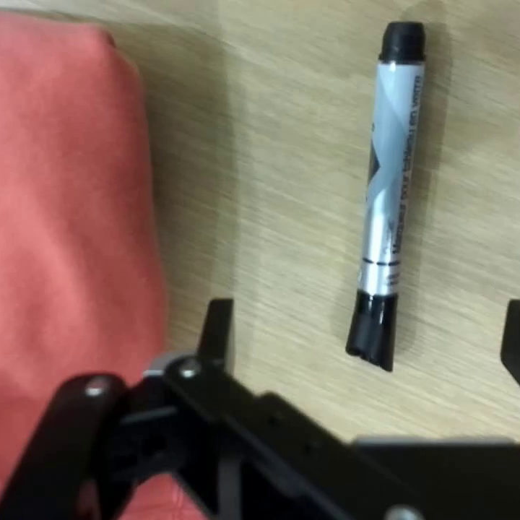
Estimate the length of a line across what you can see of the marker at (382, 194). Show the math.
Real span ≈ 1.4 cm
Endpoints: (368, 193), (406, 197)
Span in the image = √((406 − 368)² + (197 − 193)²) = 38 px
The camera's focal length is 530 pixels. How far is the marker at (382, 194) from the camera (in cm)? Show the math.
Distance from the camera = focal length × real span / span in the image = 530 × 1.4 / 38 = 19.5 cm
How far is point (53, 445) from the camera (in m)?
0.09
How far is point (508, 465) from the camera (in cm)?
9.0
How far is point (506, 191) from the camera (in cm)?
20.0
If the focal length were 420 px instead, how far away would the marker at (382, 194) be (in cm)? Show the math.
Distance from the camera = focal length × real span / span in the image = 420 × 1.4 / 38 = 15.5 cm
